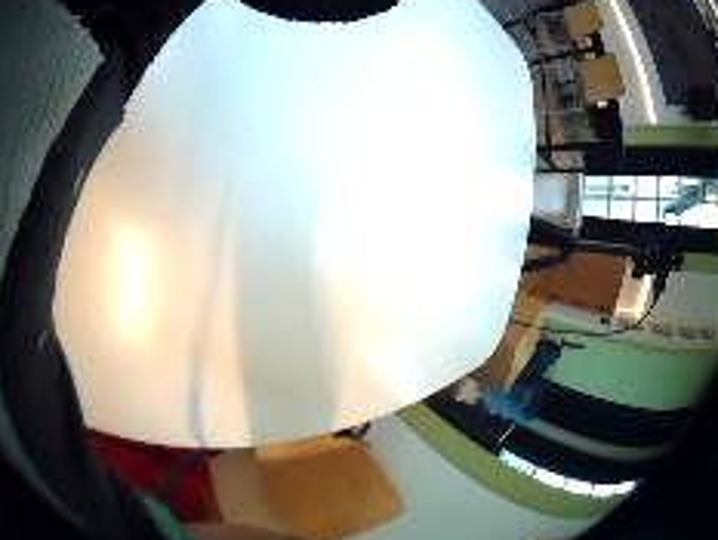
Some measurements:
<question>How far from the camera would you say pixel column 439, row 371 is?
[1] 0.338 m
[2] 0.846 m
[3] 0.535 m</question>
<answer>1</answer>
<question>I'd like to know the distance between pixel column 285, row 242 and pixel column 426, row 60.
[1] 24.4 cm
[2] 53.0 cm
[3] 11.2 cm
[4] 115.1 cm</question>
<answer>1</answer>
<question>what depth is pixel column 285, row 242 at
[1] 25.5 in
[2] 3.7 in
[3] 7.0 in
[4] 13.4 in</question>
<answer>3</answer>
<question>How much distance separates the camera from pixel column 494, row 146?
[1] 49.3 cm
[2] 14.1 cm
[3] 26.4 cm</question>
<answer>3</answer>
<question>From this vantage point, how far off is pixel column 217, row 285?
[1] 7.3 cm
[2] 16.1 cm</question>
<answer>2</answer>
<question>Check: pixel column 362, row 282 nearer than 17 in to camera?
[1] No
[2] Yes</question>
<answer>2</answer>
